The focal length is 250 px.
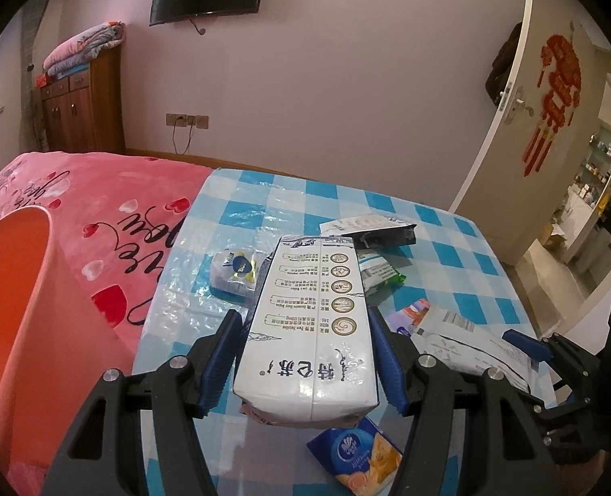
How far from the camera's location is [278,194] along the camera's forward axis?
38.8cm

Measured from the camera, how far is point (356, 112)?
1.21 meters

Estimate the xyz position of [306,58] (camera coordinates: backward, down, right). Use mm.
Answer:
(-1029, -1005, 6)

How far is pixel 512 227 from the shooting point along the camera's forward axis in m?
1.19

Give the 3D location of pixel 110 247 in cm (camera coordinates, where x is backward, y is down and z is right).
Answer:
(-37.6, -0.2, -38.4)

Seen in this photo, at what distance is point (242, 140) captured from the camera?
1.42m

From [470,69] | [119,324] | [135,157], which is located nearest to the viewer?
[119,324]

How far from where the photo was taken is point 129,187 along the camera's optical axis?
0.50m

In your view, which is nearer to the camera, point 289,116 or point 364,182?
point 289,116

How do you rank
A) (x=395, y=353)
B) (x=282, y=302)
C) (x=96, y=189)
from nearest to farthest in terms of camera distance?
(x=395, y=353)
(x=282, y=302)
(x=96, y=189)

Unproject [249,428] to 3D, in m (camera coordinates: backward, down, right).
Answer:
(-0.154, 0.143, -0.044)

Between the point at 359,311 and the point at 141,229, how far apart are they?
480 mm

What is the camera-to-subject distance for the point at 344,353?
9.4cm

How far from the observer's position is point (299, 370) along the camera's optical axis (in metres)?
0.09

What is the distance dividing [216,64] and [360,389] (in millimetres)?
1603

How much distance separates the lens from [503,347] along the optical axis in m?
0.14

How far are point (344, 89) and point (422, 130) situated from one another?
49.9 cm

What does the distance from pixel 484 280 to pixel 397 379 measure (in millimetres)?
406

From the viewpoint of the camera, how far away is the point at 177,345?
0.615 feet

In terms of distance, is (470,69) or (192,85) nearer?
(470,69)

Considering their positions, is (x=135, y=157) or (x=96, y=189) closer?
(x=96, y=189)

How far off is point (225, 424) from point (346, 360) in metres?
0.14

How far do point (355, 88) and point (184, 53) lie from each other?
1.06 m
